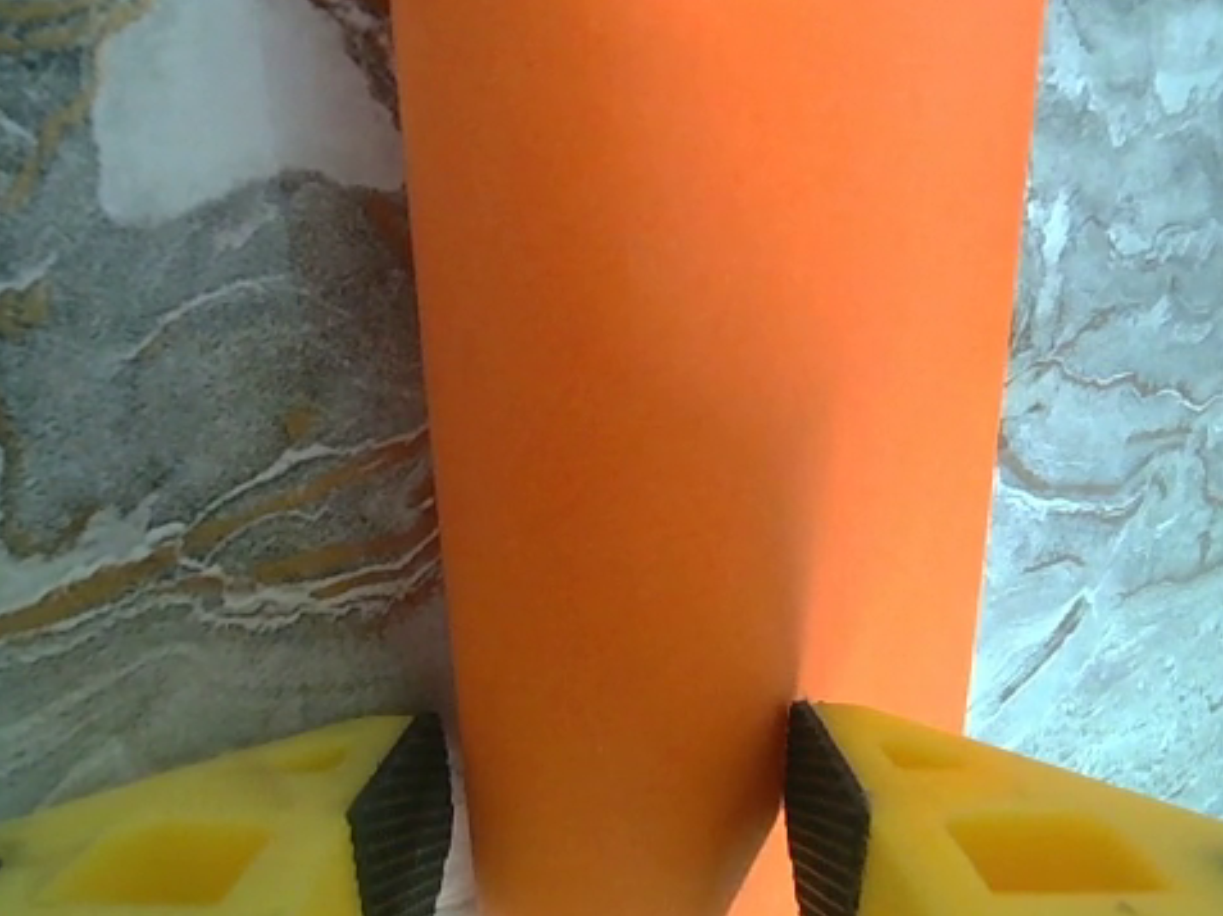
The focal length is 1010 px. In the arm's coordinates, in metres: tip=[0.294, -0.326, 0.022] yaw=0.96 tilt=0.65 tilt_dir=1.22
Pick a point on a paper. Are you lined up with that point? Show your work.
Paper: at (711, 275)
Going straight down, the gripper lands at: (608, 757)
Gap right in the image ≈ 0.005 m
Gap up in the image ≈ 0.046 m
Image right, in the arm's axes = (cos(yaw), sin(yaw)) = (cos(0.96), sin(0.96)) = (0.574, 0.819)
Image up, in the arm's axes = (-sin(yaw), cos(yaw)) = (-0.819, 0.574)
Move = gap right · image right + gap up · image up = 0.005 · (0.574, 0.819) + 0.046 · (-0.819, 0.574) = (-0.035, 0.030) m
New position = tip + move = (0.294, -0.326) + (-0.035, 0.030) = (0.259, -0.296) m
Length of the move = √((-0.035)² + 0.030²) = 0.046 m
Lined up (within 0.02 m)? 0.046 ≥ 0.02, so no
